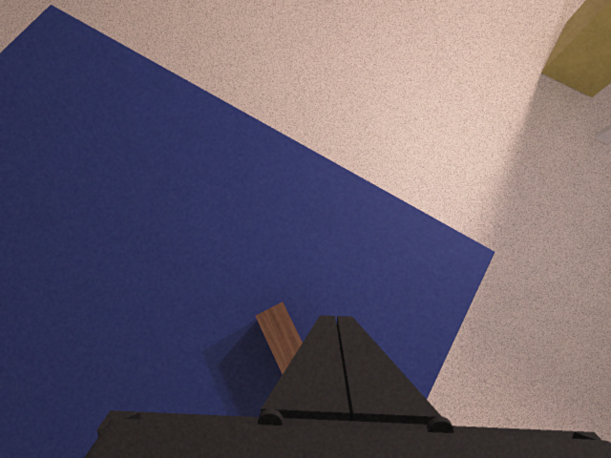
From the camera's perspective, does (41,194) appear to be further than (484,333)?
No

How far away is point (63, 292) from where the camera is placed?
0.448 meters

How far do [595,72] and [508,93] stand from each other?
12.00 inches

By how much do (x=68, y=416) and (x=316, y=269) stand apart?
33.8 centimetres

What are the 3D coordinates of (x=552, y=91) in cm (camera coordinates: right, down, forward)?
(103.4, -57.8, 147.8)

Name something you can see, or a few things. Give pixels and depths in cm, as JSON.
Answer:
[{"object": "block", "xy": [280, 334], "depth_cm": 39.1}]

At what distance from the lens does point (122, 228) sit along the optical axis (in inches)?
18.60

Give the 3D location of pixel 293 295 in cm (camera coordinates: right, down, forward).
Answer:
(-1.5, 8.5, 45.4)

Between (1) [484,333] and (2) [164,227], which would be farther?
(1) [484,333]

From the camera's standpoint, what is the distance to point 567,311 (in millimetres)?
1232

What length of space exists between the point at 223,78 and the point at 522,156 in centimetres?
124.0

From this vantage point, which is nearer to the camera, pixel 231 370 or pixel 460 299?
pixel 231 370

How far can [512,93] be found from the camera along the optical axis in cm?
147.0

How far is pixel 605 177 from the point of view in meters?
1.376

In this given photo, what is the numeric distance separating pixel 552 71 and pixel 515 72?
0.456 ft

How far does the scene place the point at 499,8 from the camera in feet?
5.221

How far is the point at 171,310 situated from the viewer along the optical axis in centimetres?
44.5

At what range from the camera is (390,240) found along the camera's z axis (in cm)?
47.7
